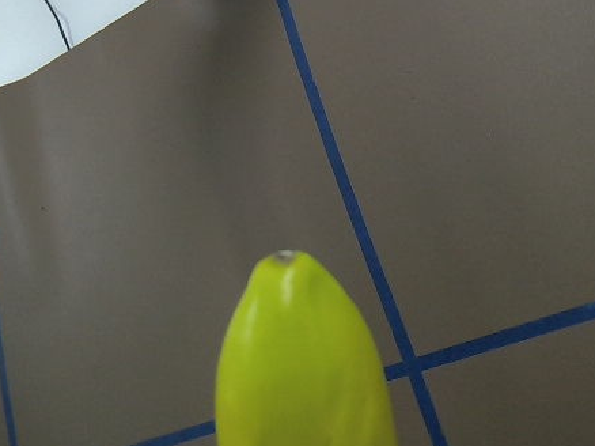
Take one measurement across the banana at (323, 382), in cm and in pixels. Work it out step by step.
True size: about 3.6 cm
Edges: (216, 397), (384, 374)
Size in pixels = sqrt((384 - 216)^2 + (397 - 374)^2) = 170 px
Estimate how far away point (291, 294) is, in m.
0.129
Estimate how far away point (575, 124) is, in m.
0.426
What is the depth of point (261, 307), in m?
0.131
